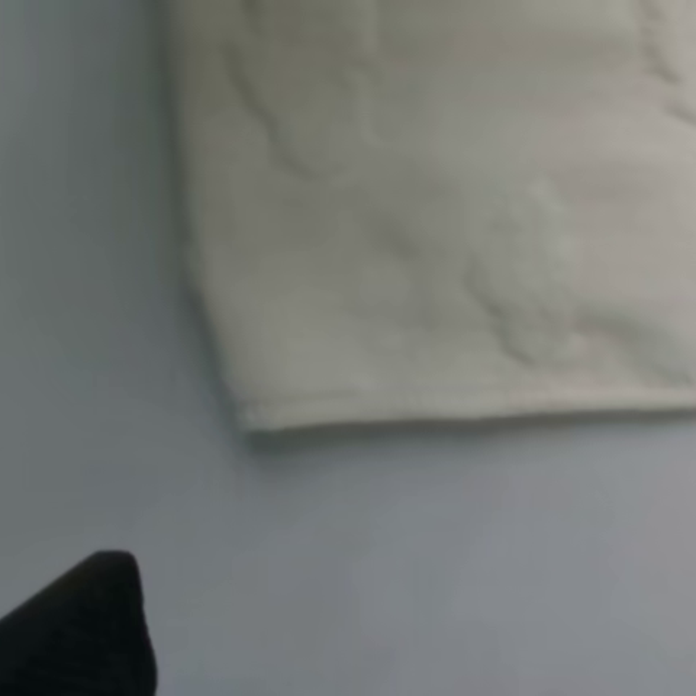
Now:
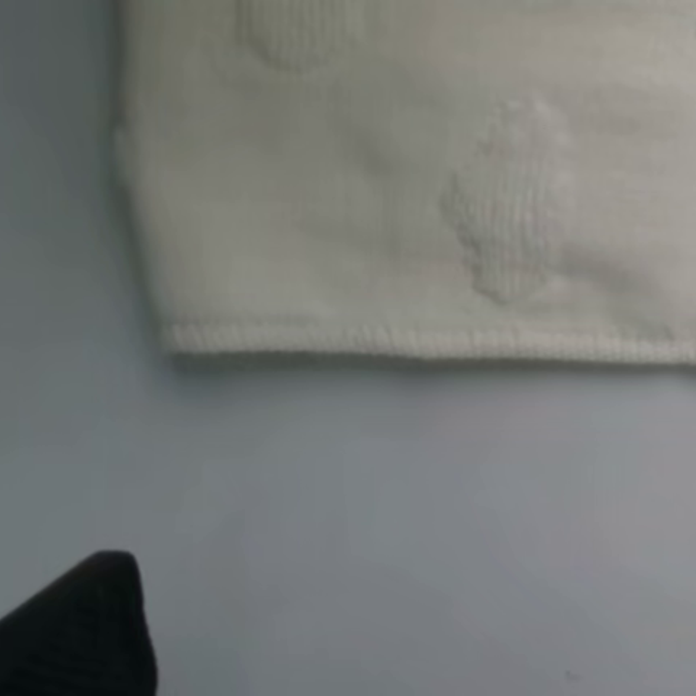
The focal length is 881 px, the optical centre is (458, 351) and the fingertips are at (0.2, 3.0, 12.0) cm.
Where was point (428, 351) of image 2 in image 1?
[470, 411]
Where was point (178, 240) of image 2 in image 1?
[242, 331]
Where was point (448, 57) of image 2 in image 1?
[451, 152]
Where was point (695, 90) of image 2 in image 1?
[669, 154]
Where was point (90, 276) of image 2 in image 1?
[173, 369]
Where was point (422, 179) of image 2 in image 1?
[444, 260]
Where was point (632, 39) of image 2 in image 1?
[606, 117]
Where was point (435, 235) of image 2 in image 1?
[462, 308]
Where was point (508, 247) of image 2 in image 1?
[528, 312]
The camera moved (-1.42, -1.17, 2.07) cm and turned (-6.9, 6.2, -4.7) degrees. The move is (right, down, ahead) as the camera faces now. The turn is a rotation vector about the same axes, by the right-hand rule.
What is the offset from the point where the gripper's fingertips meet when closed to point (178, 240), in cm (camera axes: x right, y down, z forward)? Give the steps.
Same point in image 1: (242, 331)
Lens distortion: small
Without the rotation = (242, 331) rotated by (6.9, -6.2, 4.7) degrees = (142, 199)
Parallax in y = 199 - 240 = -41 px
Pixels from centre = 199 - 351 = -152 px
Depth = (focal length * move down - pixels from centre * move ahead) / parallax = (881 * (-1.17) - (-152) * 2.07) / (-41) = (-1030.77 - (-314.64)) / (-41) = -716.13 / (-41) = 17.5 cm
Right of the camera = (x - centre x) * depth / focal length = (178 - 458) * 17.5 / 881 = -5.6 cm
Down from the camera = (y - centre y) * depth / focal length = (240 - 351) * 17.5 / 881 = -2.2 cm
Offset = (right, down, depth) - fingertips = (-5.6, -2.2, 17.5) - (0.2, 3.0, 12.0) = (-5.8, -5.2, 5.5) cm
Between the fingers? no
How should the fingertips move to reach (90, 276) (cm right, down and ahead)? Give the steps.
Same point in image 1: (173, 369)
Lens distortion: small
Without the rotation = (173, 369) rotated by (6.9, -6.2, 4.7) degrees = (65, 232)
Parallax in y = 232 - 276 = -44 px
Pixels from centre = 232 - 351 = -119 px
Depth = (focal length * move down - pixels from centre * move ahead) / parallax = (881 * (-1.17) - (-119) * 2.07) / (-44) = (-1030.77 - (-246.33)) / (-44) = -784.44 / (-44) = 17.8 cm
Right of the camera = (x - centre x) * depth / focal length = (90 - 458) * 17.8 / 881 = -7.4 cm
Down from the camera = (y - centre y) * depth / focal length = (276 - 351) * 17.8 / 881 = -1.5 cm
Offset = (right, down, depth) - fingertips = (-7.4, -1.5, 17.8) - (0.2, 3.0, 12.0) = (-7.6, -4.5, 5.8) cm
Between the fingers? no
